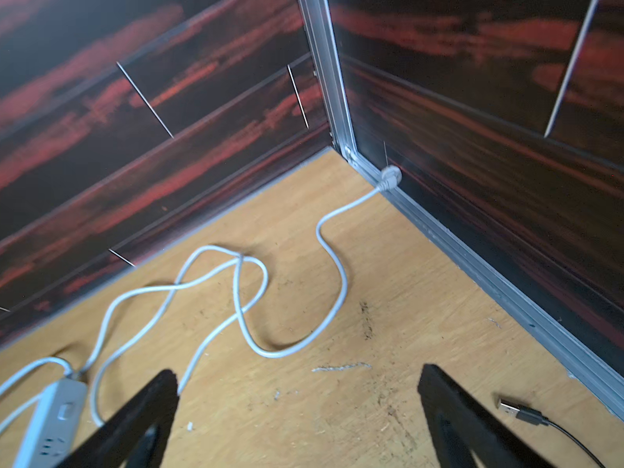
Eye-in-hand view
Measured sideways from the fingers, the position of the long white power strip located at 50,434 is 30 centimetres left.
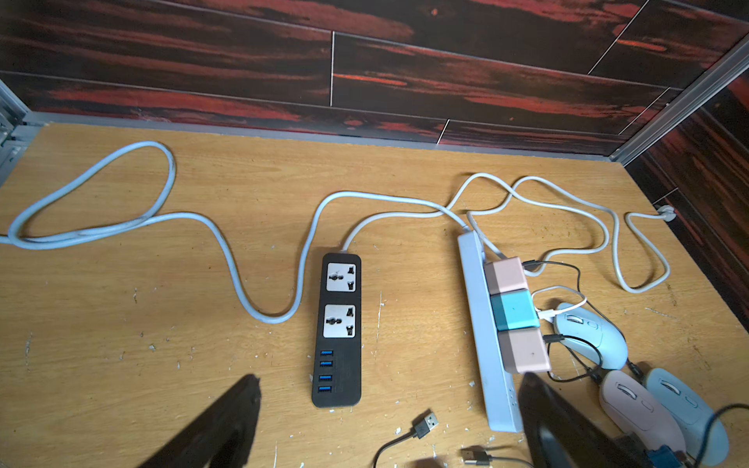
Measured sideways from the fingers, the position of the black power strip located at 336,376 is 5 centimetres left.
